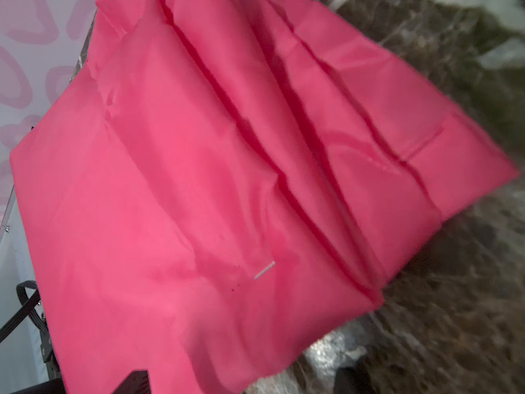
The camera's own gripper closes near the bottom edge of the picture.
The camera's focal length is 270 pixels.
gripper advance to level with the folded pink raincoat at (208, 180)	4.0 cm
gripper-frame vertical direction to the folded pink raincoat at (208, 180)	up
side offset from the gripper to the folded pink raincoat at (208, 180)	left 1.2 cm
